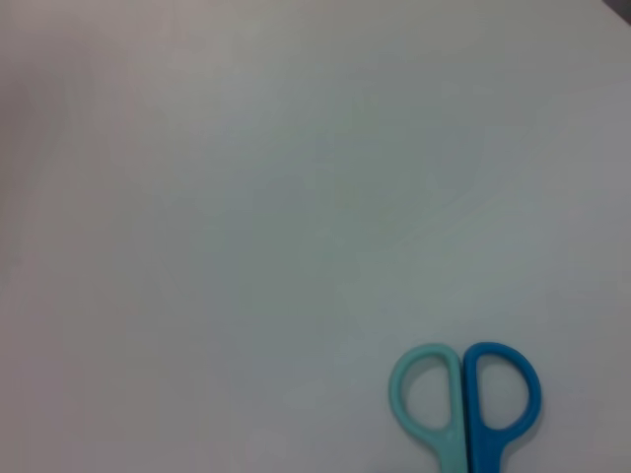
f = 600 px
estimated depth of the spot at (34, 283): 0.26 m
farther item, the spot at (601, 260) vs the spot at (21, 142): the spot at (21, 142)
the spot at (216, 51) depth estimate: 0.27 m
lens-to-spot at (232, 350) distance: 0.24 m
